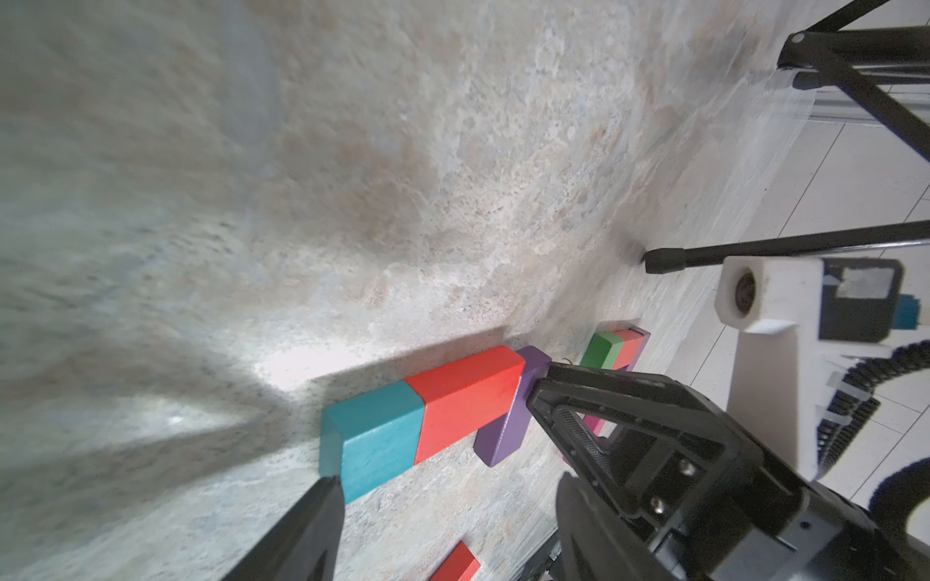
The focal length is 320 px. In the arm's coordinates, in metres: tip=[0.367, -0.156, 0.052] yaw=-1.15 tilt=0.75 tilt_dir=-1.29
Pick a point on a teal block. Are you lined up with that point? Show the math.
Teal block: at (378, 433)
Going straight down, the gripper lands at: (406, 437)
Offset right in the image: about -0.010 m
Offset up in the image: about 0.010 m
Image right, in the arm's axes = (cos(yaw), sin(yaw)) = (cos(-1.15), sin(-1.15)) = (0.408, -0.913)
Image up, in the arm's axes = (-sin(yaw), cos(yaw)) = (0.913, 0.408)
Move = offset right * image right + offset up * image up = -0.010 * (0.408, -0.913) + 0.010 * (0.913, 0.408) = (0.005, 0.013) m
Target = tip + move = (0.367, -0.156) + (0.005, 0.013) = (0.372, -0.143) m
Length of the move = sqrt(0.005^2 + 0.013^2) = 0.014 m
Lined up (within 0.02 m)? 0.014 < 0.02, so yes
